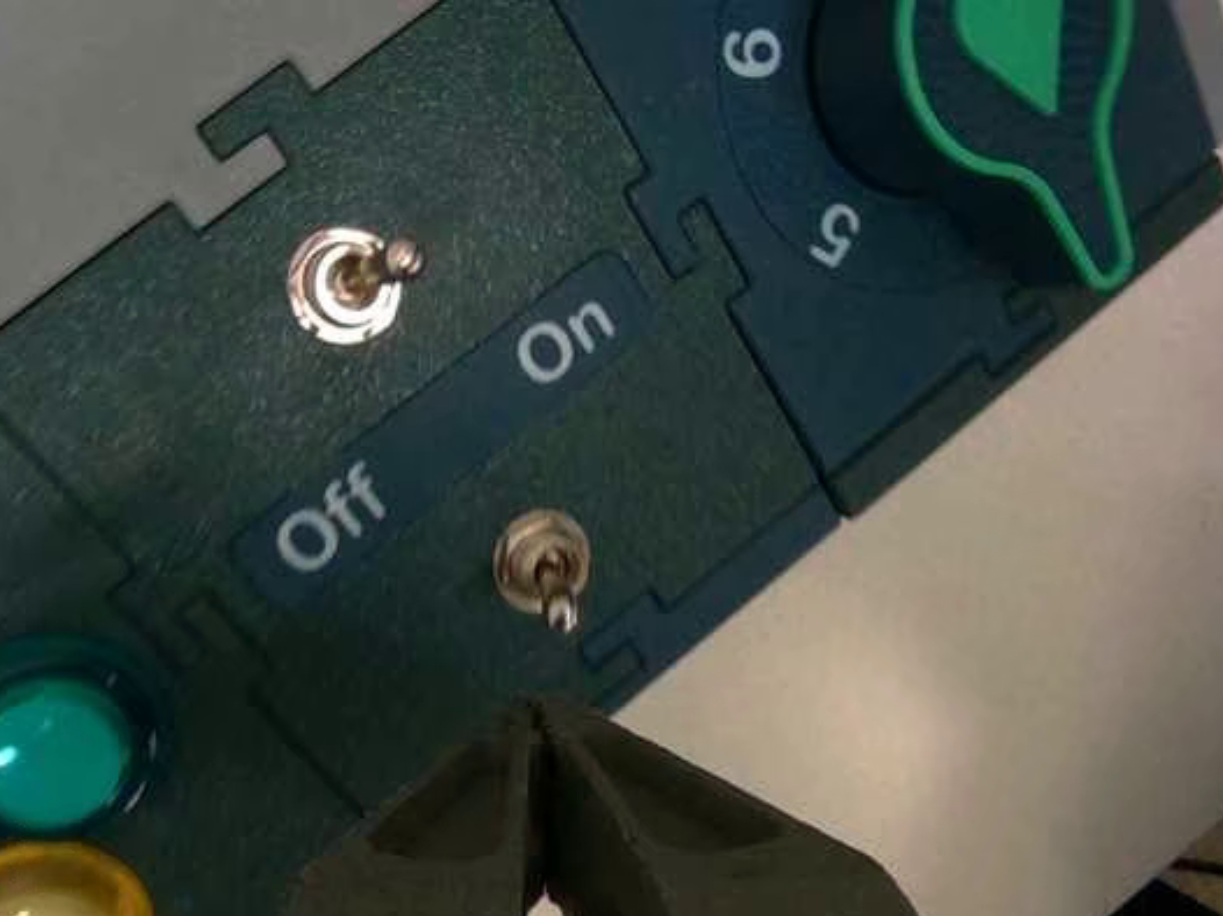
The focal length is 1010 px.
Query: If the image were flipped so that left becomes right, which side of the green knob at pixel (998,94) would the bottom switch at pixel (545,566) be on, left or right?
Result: right
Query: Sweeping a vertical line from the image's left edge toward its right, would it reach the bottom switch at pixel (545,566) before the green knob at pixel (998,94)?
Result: yes
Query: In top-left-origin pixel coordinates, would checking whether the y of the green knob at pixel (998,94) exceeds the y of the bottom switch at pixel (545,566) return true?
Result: no
